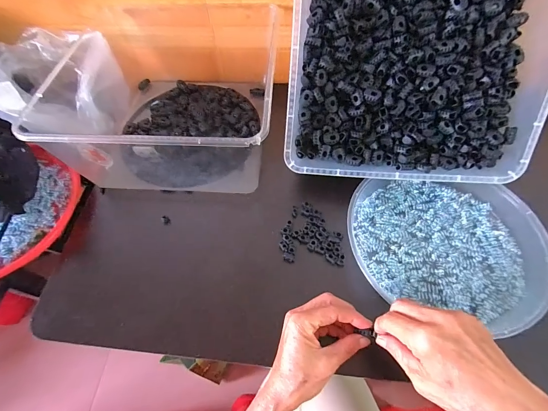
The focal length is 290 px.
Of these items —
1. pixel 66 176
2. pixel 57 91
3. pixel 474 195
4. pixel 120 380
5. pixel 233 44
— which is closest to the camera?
pixel 474 195

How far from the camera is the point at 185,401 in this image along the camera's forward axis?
1.146 metres

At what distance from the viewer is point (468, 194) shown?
1.392 feet

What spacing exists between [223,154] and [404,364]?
36.5 centimetres

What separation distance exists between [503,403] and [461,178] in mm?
257

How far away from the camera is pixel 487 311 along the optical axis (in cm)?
34.1

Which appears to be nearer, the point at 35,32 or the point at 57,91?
the point at 35,32

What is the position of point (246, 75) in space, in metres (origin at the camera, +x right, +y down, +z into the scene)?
(-0.058, -0.264, 0.582)

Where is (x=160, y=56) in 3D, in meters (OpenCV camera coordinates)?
(-0.219, -0.287, 0.547)

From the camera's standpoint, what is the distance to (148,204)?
513mm

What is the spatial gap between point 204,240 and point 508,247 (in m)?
0.475

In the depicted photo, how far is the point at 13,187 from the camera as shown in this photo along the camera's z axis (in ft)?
1.433

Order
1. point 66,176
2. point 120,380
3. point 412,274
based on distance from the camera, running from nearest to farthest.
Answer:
point 412,274, point 66,176, point 120,380

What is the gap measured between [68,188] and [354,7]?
0.498m

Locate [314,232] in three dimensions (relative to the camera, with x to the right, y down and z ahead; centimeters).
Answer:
(5.6, 3.7, 40.6)

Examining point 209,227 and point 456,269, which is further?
point 209,227

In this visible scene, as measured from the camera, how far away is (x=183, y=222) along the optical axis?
1.788 feet

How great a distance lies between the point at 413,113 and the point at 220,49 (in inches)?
14.68

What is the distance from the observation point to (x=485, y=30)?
355mm

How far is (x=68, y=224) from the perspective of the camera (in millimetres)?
432

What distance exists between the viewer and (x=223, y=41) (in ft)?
1.737

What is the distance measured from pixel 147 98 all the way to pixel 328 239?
1.503 ft

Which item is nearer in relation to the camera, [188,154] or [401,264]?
[401,264]
